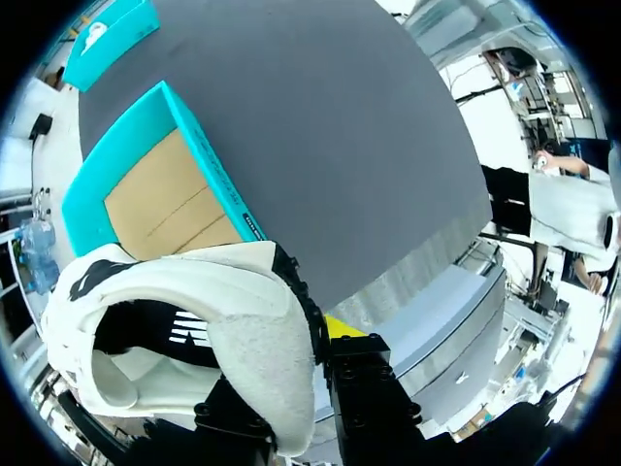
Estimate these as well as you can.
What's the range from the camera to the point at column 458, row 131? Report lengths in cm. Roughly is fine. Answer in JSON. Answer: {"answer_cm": 41}
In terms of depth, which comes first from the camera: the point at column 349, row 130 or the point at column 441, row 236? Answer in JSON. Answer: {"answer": "point at column 349, row 130"}
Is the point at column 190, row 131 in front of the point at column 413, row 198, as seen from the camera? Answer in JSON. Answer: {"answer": true}
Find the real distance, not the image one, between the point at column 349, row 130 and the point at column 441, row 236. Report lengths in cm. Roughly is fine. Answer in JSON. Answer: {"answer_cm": 34}
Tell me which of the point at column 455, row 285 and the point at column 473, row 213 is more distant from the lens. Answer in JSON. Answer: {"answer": "point at column 455, row 285"}
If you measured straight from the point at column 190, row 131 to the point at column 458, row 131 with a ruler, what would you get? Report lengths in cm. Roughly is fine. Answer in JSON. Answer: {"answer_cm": 64}
